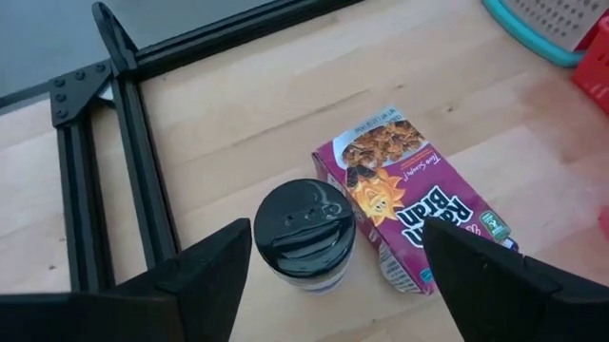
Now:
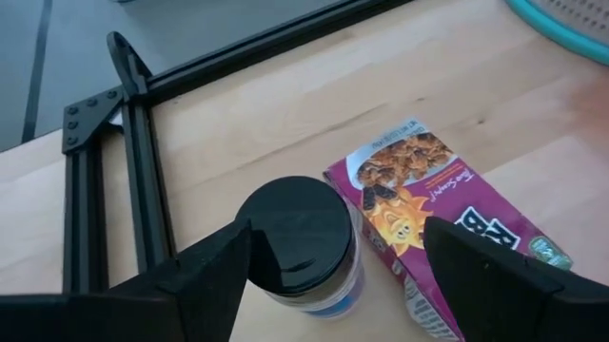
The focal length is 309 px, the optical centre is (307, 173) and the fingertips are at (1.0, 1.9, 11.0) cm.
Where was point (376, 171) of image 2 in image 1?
[358, 153]
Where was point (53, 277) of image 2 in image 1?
[54, 245]
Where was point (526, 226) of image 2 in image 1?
[479, 202]
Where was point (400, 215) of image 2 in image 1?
[378, 191]
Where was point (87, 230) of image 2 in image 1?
[86, 201]
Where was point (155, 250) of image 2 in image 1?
[156, 220]
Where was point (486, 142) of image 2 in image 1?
[453, 128]
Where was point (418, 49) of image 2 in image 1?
[399, 38]
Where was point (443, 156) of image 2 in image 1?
[416, 142]
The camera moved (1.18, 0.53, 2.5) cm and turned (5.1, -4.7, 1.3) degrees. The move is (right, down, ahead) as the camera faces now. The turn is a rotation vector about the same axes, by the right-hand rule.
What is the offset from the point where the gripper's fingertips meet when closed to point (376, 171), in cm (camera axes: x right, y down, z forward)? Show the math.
Match in image 1: (358, 153)
Lens distortion: small
Corrected for the turn = (358, 153) rotated by (-5.1, 4.7, -1.3) degrees = (384, 179)
Parallax in x = 384 - 376 = 8 px, too small to triangulate
Depth by eye ≈ 19.4 cm
Right of the camera = (x - centre x) · depth / focal length = (376 - 307) · 19.4 / 309 = 4.3 cm
Down from the camera = (y - centre y) · depth / focal length = (171 - 173) · 19.4 / 309 = -0.1 cm
From the fingertips = (right, down, depth) - fingertips = (4.3, -0.1, 19.4) - (1.0, 1.9, 11.0) = (3.3, -2.0, 8.4) cm
Would closing now pinch that exact spot? no
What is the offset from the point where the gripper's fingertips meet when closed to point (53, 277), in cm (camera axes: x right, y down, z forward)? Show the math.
Match in image 1: (54, 245)
Lens distortion: small
Corrected for the turn = (54, 245) rotated by (-5.1, 4.7, -1.3) degrees = (90, 275)
Parallax in x = 90 - 53 = 37 px
Pixels from centre = 90 - 307 = -217 px
Depth = (focal length · move right - pixels from centre · move ahead) / parallax = (309 · 1.18 - (-217) · 2.5) / 37 = (364.62 - (-542.5)) / 37 = 907.12 / 37 = 24.5 cm
Right of the camera ≈ -20.4 cm
Down from the camera ≈ 8.4 cm
From the fingertips = (right, down, depth) - fingertips = (-20.4, 8.4, 24.5) - (1.0, 1.9, 11.0) = (-21.4, 6.5, 13.5) cm
Would closing now pinch that exact spot? no
